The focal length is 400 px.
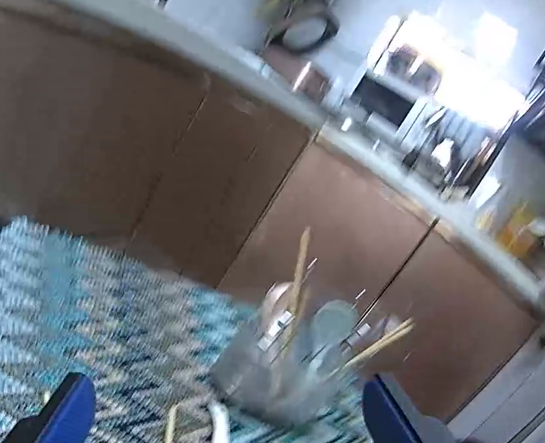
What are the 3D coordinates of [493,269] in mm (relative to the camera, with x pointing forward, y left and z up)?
(1034, -646, -120)

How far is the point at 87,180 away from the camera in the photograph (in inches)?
21.81

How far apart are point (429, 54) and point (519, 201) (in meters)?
0.724

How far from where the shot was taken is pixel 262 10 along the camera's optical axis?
150.8cm

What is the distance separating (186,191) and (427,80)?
128.6 centimetres

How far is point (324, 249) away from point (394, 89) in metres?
0.852

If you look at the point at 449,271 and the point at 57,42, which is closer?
the point at 57,42

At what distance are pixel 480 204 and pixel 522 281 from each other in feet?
1.978

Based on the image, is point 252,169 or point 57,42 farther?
point 252,169

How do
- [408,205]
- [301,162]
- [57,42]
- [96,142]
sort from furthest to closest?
1. [301,162]
2. [408,205]
3. [96,142]
4. [57,42]

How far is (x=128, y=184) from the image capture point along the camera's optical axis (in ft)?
2.120

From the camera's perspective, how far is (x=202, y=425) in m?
0.370

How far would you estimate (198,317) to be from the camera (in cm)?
53.4

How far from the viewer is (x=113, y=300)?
46.1 centimetres

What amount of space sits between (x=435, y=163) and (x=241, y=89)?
3.474 ft

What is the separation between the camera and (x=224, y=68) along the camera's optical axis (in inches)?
25.51

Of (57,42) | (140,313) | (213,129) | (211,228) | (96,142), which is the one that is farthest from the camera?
(211,228)

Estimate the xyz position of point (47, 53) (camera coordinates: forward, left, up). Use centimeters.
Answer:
(36.6, 24.0, 19.4)

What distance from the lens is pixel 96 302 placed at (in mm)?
441

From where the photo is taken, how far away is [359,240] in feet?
3.884

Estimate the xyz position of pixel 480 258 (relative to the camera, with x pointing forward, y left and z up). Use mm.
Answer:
(1049, -605, -91)

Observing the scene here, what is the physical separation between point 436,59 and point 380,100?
333mm

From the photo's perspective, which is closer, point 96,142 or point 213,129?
point 96,142
